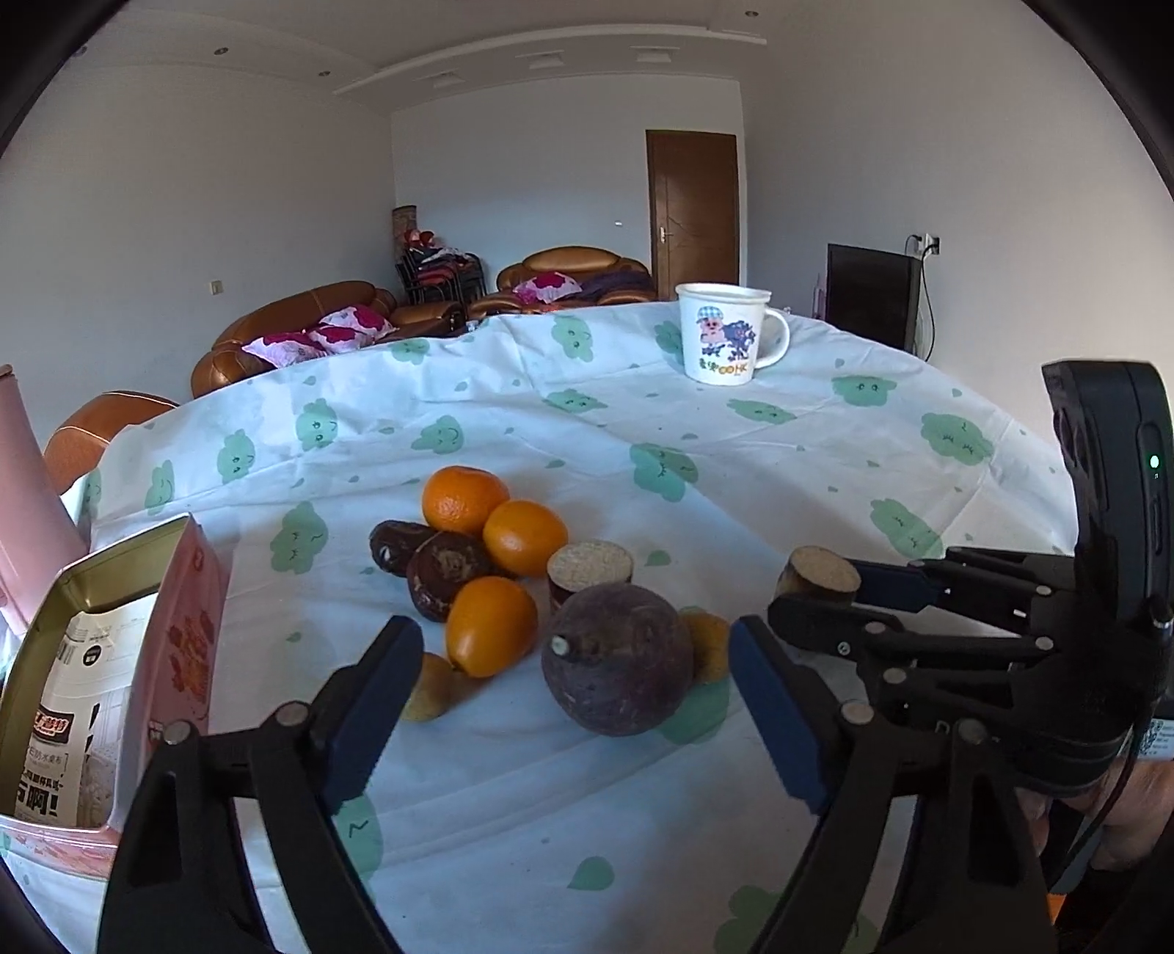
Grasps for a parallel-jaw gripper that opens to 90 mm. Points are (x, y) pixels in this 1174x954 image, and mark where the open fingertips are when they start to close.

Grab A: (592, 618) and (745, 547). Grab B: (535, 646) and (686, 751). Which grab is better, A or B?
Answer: B

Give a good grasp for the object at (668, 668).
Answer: [[515, 676], [723, 680]]

